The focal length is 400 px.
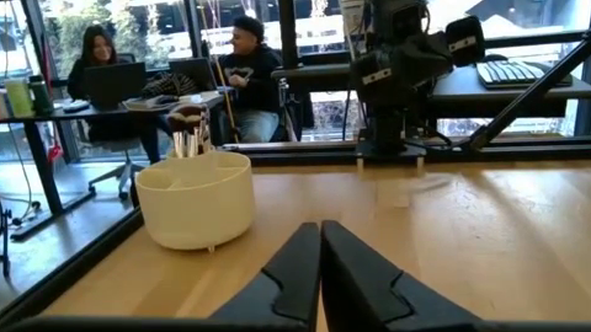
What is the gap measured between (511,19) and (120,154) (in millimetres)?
3448

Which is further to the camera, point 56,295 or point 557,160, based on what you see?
point 557,160

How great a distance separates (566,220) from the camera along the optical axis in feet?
1.64

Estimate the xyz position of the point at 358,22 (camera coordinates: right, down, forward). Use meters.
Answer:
(0.205, -0.467, 1.309)

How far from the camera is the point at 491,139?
0.72 meters

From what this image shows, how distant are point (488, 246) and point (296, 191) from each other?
309 millimetres

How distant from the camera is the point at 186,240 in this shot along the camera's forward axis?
477 millimetres

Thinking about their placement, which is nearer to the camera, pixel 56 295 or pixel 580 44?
pixel 56 295

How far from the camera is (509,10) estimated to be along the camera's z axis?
2989 millimetres

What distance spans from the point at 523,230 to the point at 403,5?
339mm

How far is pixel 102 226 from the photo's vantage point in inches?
103.64

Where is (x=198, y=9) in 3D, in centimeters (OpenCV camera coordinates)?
(-82.1, -132.9, 335.8)

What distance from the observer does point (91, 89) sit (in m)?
2.26

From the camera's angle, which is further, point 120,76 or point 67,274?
point 120,76

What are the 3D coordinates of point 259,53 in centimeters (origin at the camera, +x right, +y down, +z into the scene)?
(-24.2, -74.2, 263.2)

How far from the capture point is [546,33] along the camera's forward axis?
2995mm

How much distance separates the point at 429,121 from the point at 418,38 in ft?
1.47

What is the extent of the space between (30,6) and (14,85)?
186.0 centimetres

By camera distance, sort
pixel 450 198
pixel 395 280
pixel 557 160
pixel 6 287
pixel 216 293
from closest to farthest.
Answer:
pixel 395 280 → pixel 216 293 → pixel 450 198 → pixel 557 160 → pixel 6 287

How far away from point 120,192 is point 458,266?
310.2 cm

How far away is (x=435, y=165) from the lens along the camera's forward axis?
28.82 inches

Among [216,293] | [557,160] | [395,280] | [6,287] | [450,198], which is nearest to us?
[395,280]

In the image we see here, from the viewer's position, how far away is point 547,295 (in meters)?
0.37
